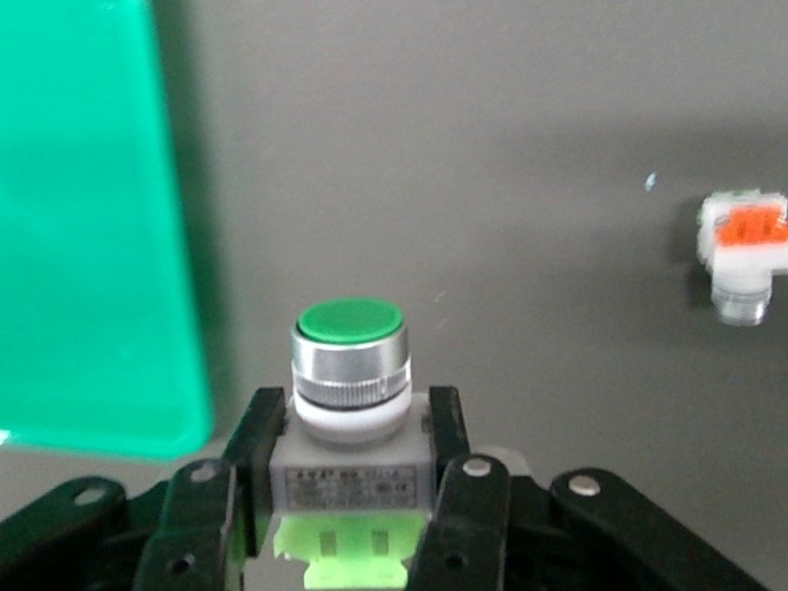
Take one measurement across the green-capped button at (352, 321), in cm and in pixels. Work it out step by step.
Physical span ≈ 2.4 cm
Opposite edges: (298, 321), (401, 321)
Apparent span = 401 − 298 = 103 px
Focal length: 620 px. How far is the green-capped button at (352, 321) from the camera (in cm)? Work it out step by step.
Distance = focal length × physical span ÷ apparent span = 620 × 2.4 ÷ 103 = 14.4 cm
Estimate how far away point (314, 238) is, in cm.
37.2
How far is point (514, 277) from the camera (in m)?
0.360
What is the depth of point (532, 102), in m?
0.326
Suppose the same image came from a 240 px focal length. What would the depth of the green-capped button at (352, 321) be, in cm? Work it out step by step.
Distance = focal length × physical span ÷ apparent span = 240 × 2.4 ÷ 103 = 5.6 cm
